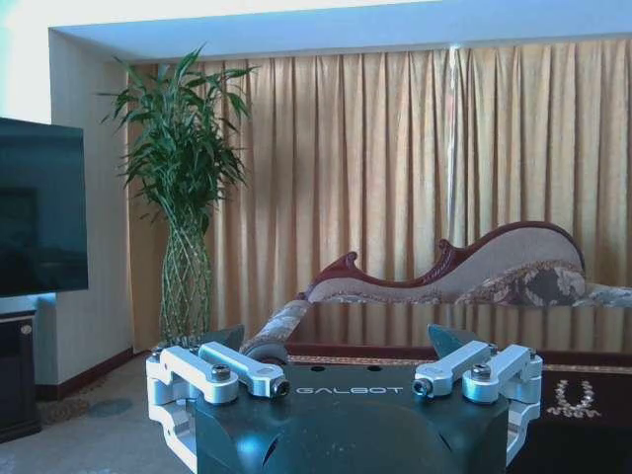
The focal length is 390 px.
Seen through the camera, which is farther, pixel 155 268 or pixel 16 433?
pixel 155 268

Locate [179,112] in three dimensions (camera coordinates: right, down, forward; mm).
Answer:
(-850, -800, 2378)

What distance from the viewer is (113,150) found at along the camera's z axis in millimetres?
2914

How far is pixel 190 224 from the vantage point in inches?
93.41

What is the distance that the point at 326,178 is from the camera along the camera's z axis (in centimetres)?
297.4

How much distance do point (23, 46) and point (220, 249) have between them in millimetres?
1762

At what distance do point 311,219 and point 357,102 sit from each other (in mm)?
953

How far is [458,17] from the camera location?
2.265 metres

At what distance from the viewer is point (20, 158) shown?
6.729ft

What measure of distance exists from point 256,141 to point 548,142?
2.171 meters

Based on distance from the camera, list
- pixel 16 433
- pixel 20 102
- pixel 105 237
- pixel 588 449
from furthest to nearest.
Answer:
pixel 105 237 > pixel 20 102 > pixel 16 433 > pixel 588 449

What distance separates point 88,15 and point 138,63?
0.617 metres

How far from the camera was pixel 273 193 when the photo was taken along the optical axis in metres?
3.021

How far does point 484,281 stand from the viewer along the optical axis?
218.4 centimetres

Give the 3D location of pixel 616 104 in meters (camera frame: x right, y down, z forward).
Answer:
(2.132, -0.985, 2.750)

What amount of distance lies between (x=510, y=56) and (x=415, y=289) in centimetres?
190.5

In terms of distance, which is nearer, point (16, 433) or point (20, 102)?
point (16, 433)

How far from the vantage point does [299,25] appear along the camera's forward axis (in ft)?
7.652

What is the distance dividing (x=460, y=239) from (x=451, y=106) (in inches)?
38.66

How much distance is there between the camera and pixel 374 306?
1202 mm

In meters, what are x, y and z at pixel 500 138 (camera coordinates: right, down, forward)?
(1.345, -0.763, 2.852)

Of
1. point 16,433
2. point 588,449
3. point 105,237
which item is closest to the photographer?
point 588,449

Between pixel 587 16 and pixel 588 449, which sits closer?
pixel 588 449
